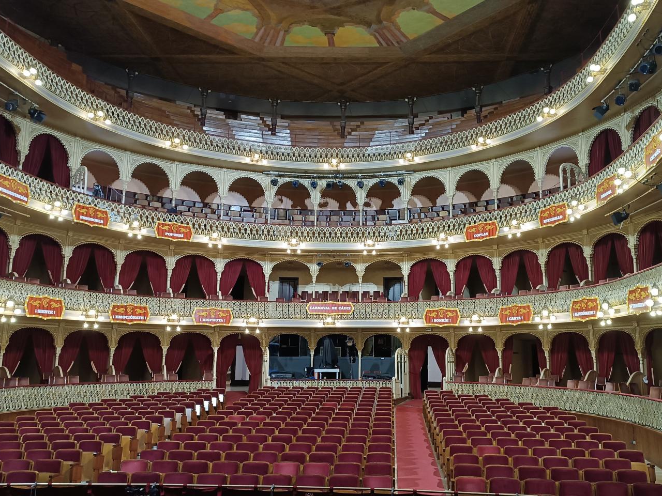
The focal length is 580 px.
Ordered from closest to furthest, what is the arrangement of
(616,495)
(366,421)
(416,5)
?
(616,495), (366,421), (416,5)

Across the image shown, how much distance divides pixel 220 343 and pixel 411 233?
941cm

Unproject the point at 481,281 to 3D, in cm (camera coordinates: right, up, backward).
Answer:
(690, -156, -2607)

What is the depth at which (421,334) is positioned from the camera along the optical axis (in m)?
24.1

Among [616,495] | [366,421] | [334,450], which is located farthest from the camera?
[366,421]

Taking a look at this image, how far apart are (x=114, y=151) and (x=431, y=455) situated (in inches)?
698

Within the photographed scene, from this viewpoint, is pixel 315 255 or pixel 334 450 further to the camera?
pixel 315 255

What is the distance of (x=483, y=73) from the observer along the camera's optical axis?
84.5 feet

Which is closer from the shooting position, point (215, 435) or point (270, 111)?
point (215, 435)

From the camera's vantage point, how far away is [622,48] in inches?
601

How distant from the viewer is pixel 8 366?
1976 centimetres

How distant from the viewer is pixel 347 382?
951 inches

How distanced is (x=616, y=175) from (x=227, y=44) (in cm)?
1558

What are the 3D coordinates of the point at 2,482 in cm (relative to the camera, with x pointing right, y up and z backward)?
(-425, -304, -776)

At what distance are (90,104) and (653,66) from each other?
18004 mm

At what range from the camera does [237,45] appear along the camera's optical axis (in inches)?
919

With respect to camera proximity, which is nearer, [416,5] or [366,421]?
[366,421]

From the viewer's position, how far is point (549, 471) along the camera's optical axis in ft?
25.2

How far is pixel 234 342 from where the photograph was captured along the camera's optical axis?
25.1 meters

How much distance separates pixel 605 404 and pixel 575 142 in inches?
410

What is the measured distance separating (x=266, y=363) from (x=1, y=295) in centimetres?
1058

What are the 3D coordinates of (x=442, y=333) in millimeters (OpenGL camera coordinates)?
(4677, -3587, -23892)

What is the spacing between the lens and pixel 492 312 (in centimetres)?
2151
